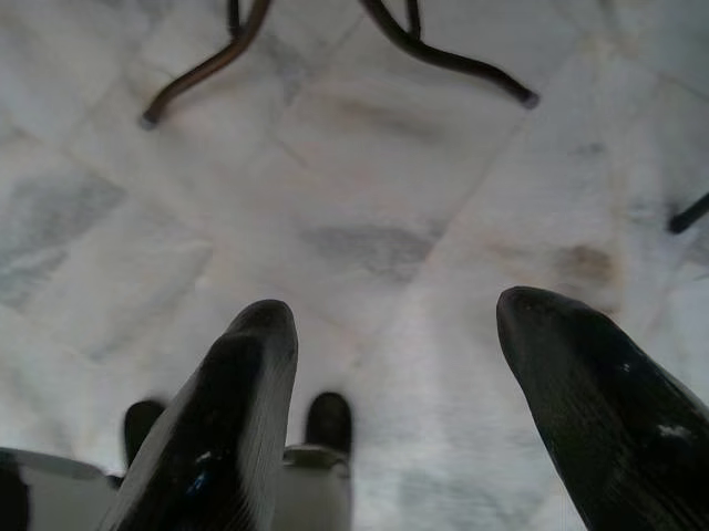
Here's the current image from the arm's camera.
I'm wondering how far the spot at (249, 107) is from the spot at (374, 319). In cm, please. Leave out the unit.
38.1

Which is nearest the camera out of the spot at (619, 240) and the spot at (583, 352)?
spot at (583, 352)

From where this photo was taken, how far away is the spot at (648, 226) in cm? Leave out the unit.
64.9

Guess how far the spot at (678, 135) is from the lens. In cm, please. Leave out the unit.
70.2

